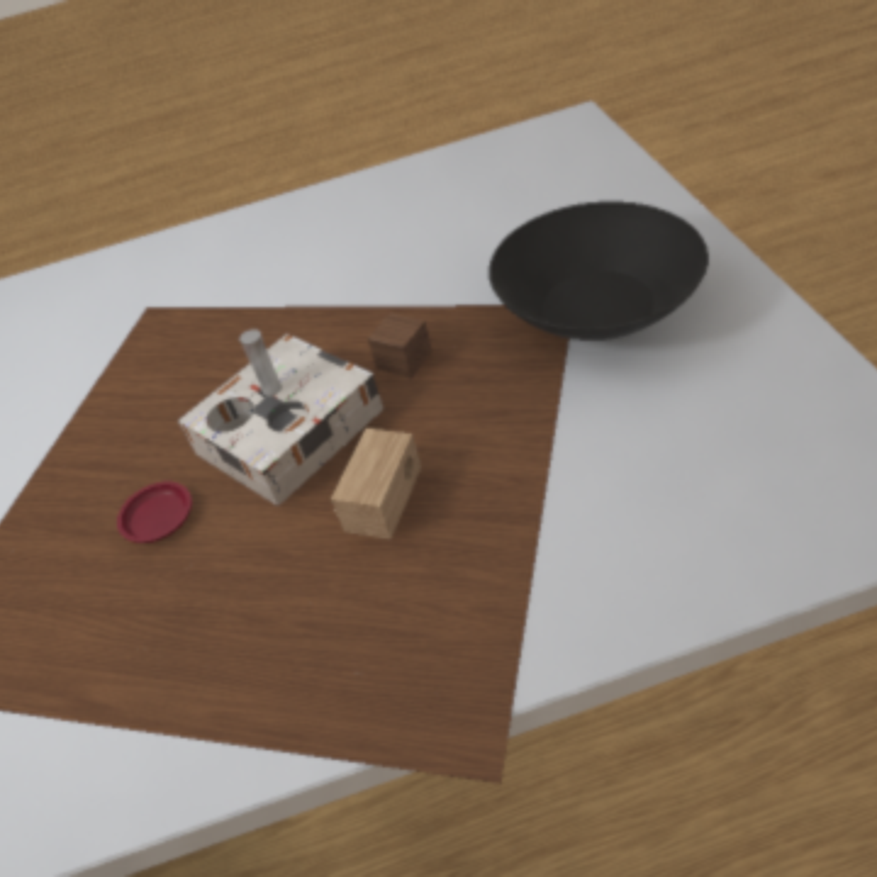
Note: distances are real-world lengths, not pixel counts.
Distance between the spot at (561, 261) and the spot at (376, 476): 309mm
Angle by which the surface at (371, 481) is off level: 0 deg
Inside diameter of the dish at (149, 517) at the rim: 53mm
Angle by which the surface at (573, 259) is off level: 42 deg
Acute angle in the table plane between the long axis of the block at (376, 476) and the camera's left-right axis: 72 deg
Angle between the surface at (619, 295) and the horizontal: 0 deg
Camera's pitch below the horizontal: 45 deg
